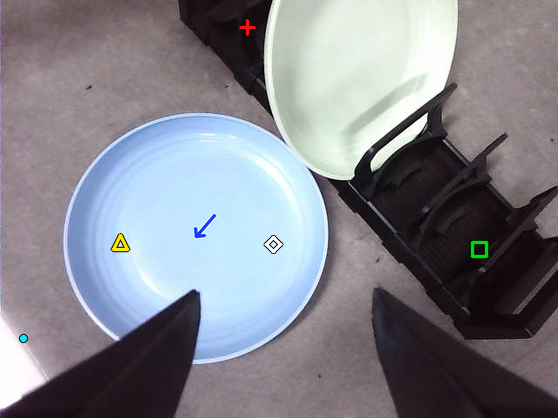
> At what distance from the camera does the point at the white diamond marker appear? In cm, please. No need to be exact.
33 cm.
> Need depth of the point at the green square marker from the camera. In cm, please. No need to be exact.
35 cm.
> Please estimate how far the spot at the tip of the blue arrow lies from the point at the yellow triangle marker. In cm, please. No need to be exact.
6 cm.
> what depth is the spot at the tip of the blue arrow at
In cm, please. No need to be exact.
32 cm.
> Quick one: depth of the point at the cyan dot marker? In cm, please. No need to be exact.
29 cm.
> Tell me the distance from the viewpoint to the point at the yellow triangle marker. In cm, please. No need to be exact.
31 cm.
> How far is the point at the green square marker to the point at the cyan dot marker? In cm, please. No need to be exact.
37 cm.
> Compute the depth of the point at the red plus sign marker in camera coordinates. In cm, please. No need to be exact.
33 cm.
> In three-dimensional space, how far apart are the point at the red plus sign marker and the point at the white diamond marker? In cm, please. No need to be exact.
18 cm.
